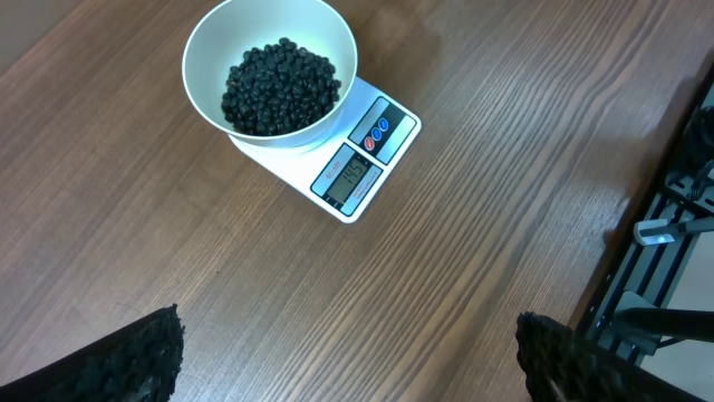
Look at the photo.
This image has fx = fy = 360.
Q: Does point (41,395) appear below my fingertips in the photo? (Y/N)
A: Y
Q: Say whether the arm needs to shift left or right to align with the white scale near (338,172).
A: left
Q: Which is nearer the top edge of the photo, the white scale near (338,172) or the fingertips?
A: the white scale near (338,172)
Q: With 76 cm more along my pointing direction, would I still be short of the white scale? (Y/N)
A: N
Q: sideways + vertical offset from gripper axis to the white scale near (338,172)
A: left 2.3 cm and down 7.6 cm
